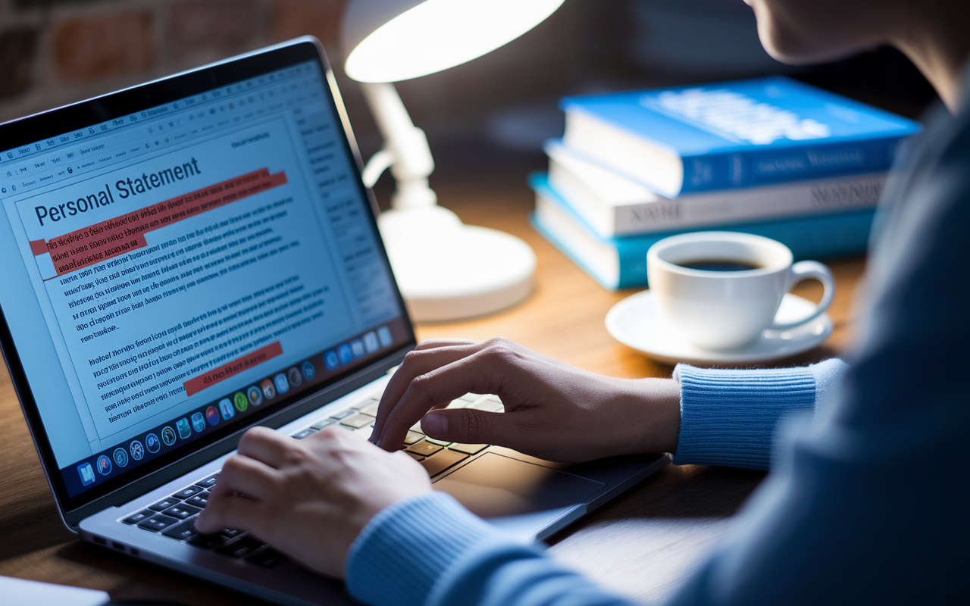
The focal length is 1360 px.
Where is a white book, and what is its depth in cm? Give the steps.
Position in the image: (693, 210)
Opposite edges: (550, 184), (876, 201)
Size in the image = √((876 − 550)² + (201 − 184)²) = 326 px
True size ≈ 24.6 cm
Distance = focal length × true size / size in the image = 1360 × 24.6 / 326 = 102.6 cm
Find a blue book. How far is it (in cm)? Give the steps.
Position in the image: (733, 134)
Opposite edges: (567, 134), (915, 131)
Size in the image = √((915 − 567)² + (134 − 131)²) = 348 px
True size ≈ 26.7 cm
Distance = focal length × true size / size in the image = 1360 × 26.7 / 348 = 104.3 cm
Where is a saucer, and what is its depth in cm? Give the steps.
Position in the image: (674, 348)
Opposite edges: (606, 329), (827, 336)
Size in the image = √((827 − 606)² + (336 − 329)²) = 221 px
True size ≈ 14.8 cm
Distance = focal length × true size / size in the image = 1360 × 14.8 / 221 = 91.1 cm
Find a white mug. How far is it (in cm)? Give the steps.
Position in the image: (728, 290)
Opposite edges: (649, 282), (833, 290)
Size in the image = √((833 − 649)² + (290 − 282)²) = 184 px
True size ≈ 11.9 cm
Distance = focal length × true size / size in the image = 1360 × 11.9 / 184 = 88.0 cm
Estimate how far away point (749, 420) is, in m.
0.768
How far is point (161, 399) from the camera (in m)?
0.755
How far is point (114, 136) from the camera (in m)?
0.757
